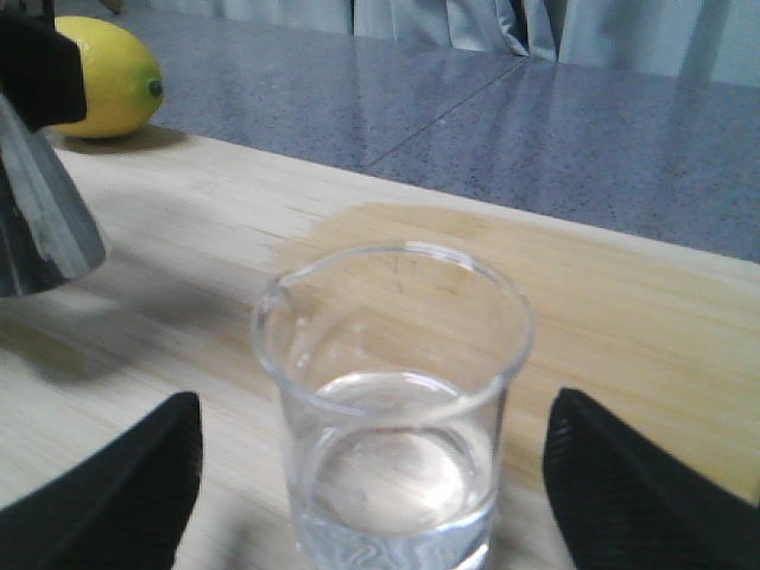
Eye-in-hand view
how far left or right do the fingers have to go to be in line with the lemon Left 13 cm.
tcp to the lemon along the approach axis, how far 22 cm.
